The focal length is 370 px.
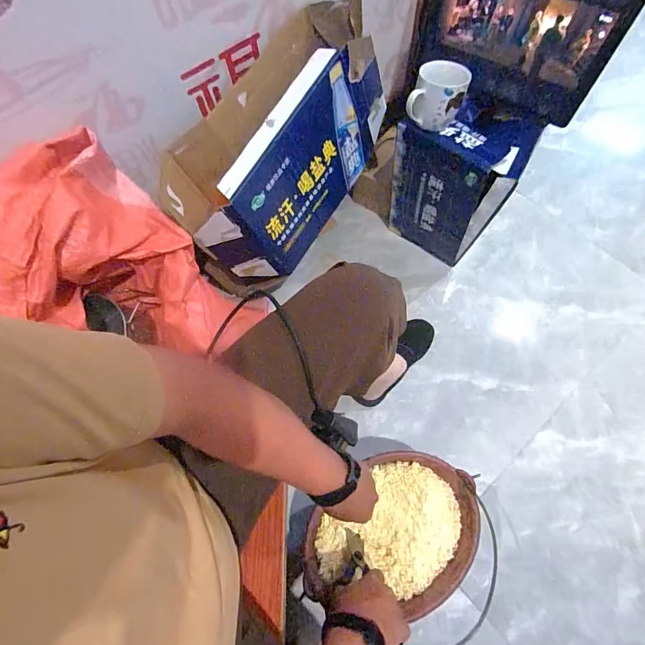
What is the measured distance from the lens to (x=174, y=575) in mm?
282

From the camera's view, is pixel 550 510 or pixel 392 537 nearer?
pixel 392 537

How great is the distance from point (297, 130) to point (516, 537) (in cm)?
82.5

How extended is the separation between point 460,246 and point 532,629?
0.739 meters

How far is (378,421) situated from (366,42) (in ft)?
2.374

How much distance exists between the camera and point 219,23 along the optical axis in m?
0.539

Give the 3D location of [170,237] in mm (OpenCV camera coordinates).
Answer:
(-241, -135, 591)

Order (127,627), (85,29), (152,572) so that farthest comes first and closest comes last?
(85,29) → (152,572) → (127,627)

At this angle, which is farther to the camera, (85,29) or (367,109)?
(367,109)

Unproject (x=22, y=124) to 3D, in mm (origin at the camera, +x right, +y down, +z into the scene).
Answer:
(-379, -251, 472)

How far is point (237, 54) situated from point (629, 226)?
989 millimetres

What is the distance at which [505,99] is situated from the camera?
0.693m

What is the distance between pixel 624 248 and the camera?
924 mm

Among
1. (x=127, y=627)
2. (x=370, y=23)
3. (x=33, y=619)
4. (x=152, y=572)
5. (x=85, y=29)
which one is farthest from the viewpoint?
(x=370, y=23)

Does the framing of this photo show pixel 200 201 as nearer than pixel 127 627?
No

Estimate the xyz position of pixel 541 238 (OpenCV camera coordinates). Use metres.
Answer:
(0.555, -0.212, 0.943)

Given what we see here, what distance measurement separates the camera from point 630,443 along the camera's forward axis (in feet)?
2.480

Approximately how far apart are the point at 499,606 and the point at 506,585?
0.120 ft

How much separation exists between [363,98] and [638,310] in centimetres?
78.4

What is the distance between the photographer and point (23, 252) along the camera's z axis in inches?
17.52

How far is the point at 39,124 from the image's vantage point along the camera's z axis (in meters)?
0.483

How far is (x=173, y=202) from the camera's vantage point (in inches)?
22.48

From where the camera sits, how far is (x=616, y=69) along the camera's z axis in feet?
3.632
